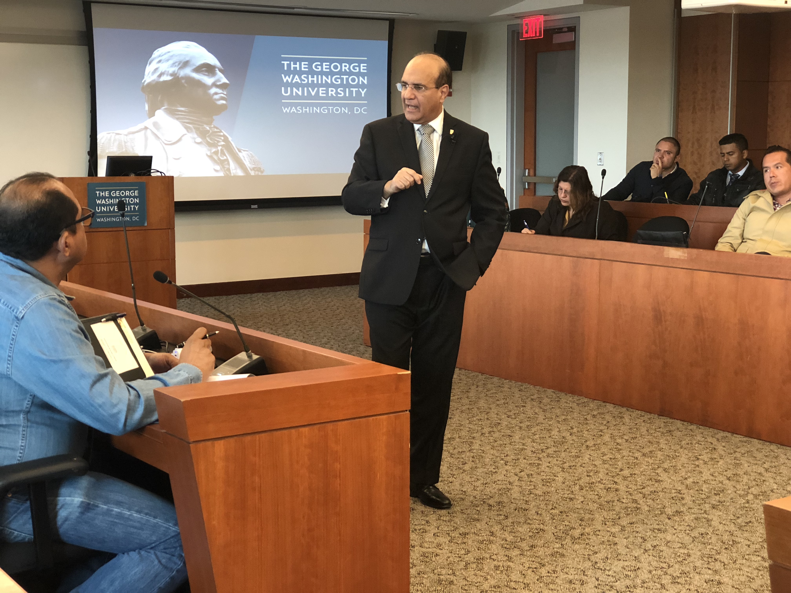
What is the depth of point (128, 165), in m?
6.527
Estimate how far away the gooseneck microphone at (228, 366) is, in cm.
226.0
